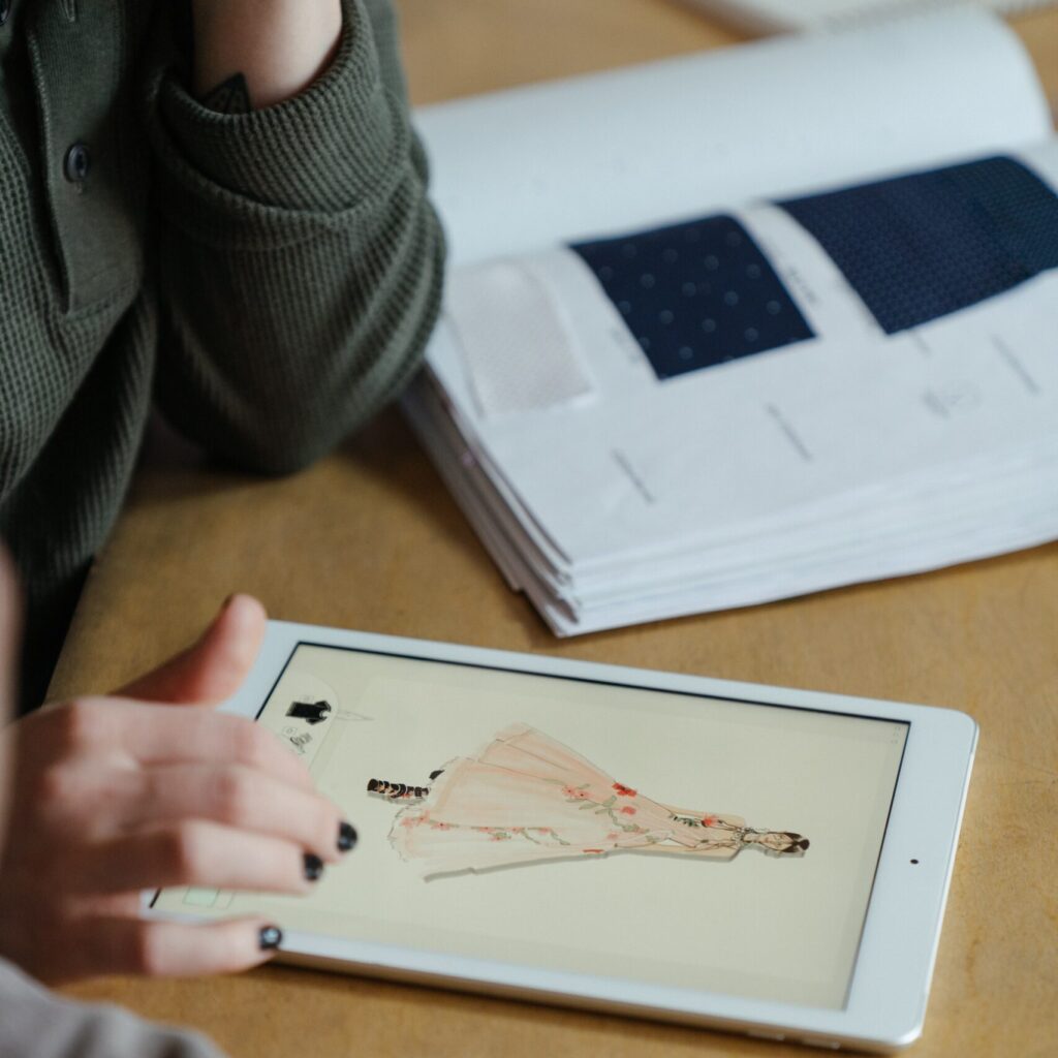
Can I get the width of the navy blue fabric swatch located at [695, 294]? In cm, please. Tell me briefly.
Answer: Best guess: 5.8 cm.
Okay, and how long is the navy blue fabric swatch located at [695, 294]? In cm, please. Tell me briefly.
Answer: 8.8 cm end to end.
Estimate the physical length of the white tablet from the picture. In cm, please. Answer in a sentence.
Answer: It comes to about 19.2 cm.
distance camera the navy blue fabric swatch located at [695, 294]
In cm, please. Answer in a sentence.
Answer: Its depth is about 74.0 cm.
